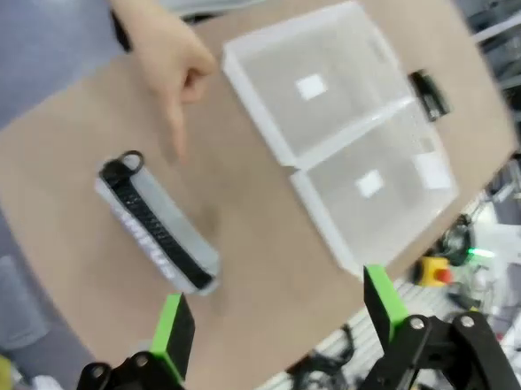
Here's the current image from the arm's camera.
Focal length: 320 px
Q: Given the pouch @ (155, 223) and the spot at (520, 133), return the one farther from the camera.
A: The spot at (520, 133) lies farther out.
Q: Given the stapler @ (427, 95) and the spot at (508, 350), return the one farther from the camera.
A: The spot at (508, 350) lies farther out.
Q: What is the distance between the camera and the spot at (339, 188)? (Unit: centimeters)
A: 56 centimeters.
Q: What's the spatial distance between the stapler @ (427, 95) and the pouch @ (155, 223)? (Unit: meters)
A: 0.60 meters or so.
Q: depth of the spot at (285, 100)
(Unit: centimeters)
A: About 53 centimeters.
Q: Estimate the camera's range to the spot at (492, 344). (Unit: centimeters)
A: About 7 centimeters from the camera.
